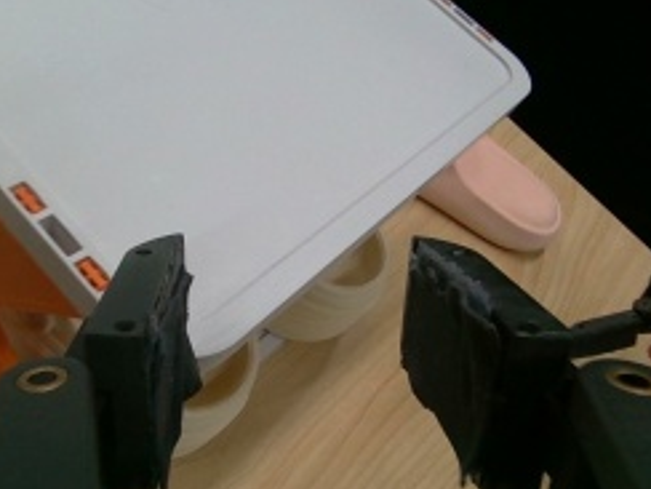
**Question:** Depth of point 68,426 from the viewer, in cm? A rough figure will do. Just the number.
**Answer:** 6

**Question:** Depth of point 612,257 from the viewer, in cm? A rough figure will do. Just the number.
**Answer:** 56

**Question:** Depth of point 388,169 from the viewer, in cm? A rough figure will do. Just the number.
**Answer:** 21

